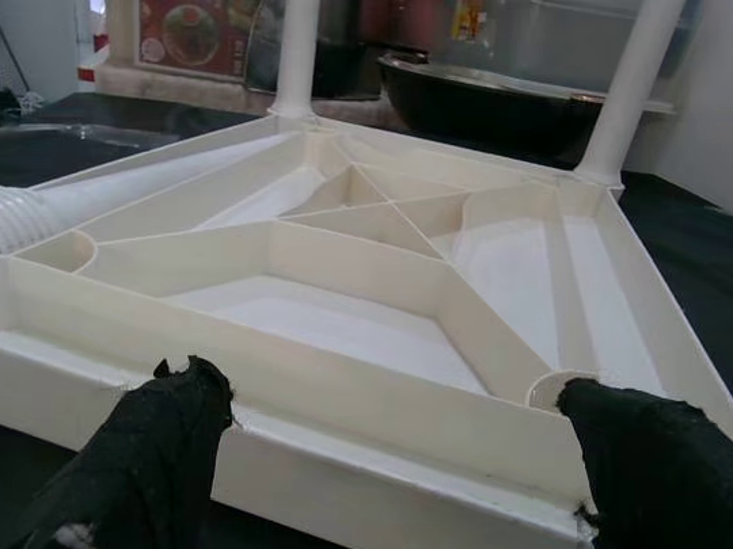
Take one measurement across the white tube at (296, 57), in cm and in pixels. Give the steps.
Real span ≈ 3.4 cm
Endpoints: (280, 57), (314, 59)
Span in the image = √((314 − 280)² + (59 − 57)²) = 34 px
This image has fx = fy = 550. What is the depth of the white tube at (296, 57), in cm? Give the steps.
Distance = focal length × real span ÷ span in the image = 550 × 3.4 ÷ 34 = 55.0 cm
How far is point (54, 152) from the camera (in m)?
0.44
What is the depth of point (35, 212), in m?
0.23
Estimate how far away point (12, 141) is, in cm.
45.3
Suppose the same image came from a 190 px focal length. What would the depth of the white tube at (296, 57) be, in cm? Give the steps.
Distance = focal length × real span ÷ span in the image = 190 × 3.4 ÷ 34 = 19.0 cm
